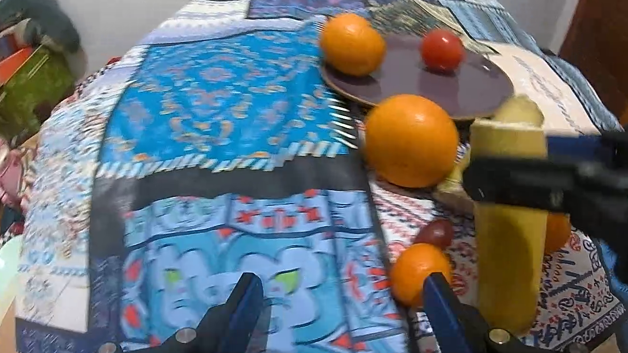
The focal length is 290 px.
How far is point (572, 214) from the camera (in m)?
0.067
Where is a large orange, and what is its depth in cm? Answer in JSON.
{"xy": [410, 135], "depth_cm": 16.5}
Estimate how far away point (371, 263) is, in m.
0.165
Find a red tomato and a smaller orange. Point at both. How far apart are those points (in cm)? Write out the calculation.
Red tomato: pixel (442, 49), depth ~ 26.2 cm
Smaller orange: pixel (418, 261), depth ~ 14.0 cm
Offset in the image plane ~ 20.0 cm
Depth offset = 26.2 - 14.0 = 12.2 cm
Distance = sqrt(offset in the image plane**2 + depth offset**2) = sqrt(20.0**2 + 12.2**2) = 23.4 cm
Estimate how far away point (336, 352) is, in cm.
13.1
